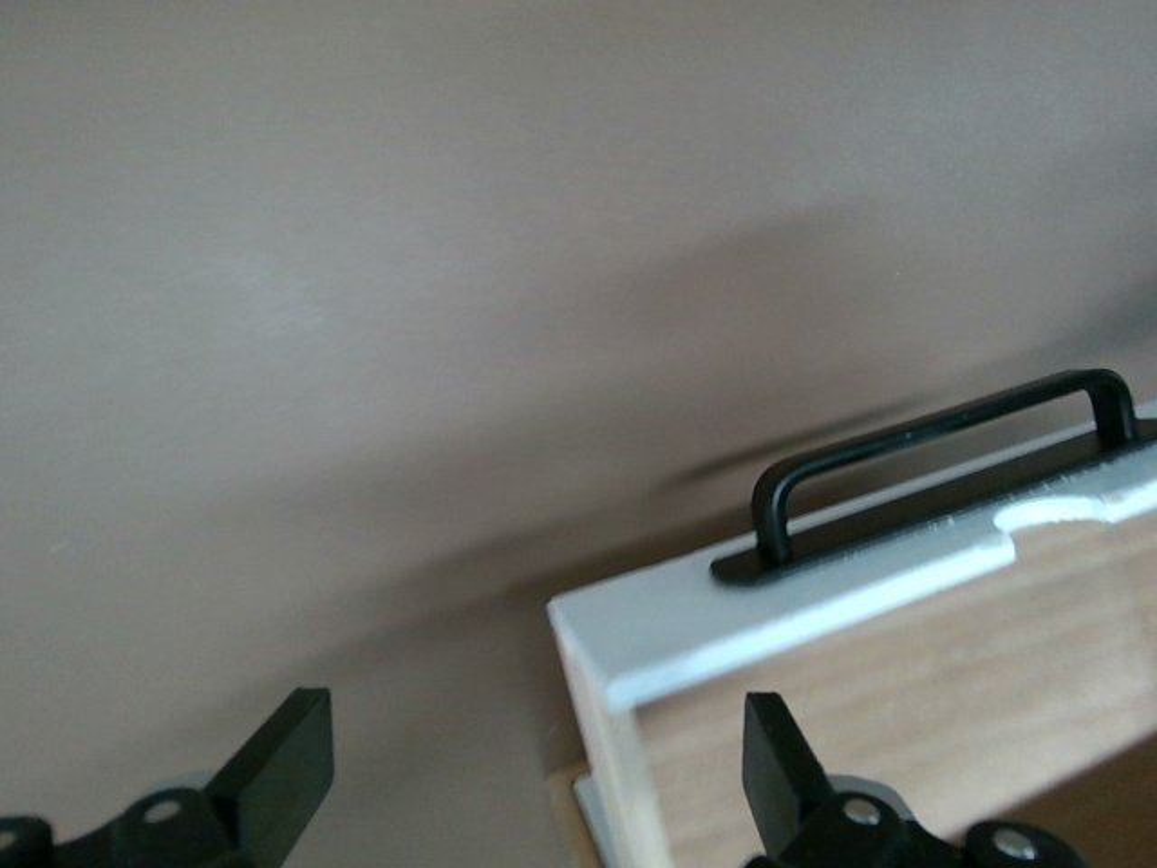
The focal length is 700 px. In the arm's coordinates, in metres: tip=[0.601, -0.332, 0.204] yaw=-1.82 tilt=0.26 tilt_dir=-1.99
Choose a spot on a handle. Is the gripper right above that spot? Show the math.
Handle: pixel (1114, 415)
Where the gripper would land: (464, 516)
Error right in the picture ≈ 0.235 m
Error up in the picture ≈ 0.055 m
Picture right, in the arm's axes = (cos(yaw), sin(yaw)) = (cos(-1.82), sin(-1.82)) = (-0.247, -0.969)
Picture up, in the arm's axes = (-sin(yaw), cos(yaw)) = (0.969, -0.247)
Move = error right × picture right + error up × picture up = 0.235 × (-0.247, -0.969) + 0.055 × (0.969, -0.247) = (-0.005, -0.241) m
New position = tip + move = (0.601, -0.332) + (-0.005, -0.241) = (0.596, -0.573) m
Length of the move = √((-0.005)² + (-0.241)²) = 0.241 m
Lined up (within 0.02 m)? 0.241 ≥ 0.02, so no
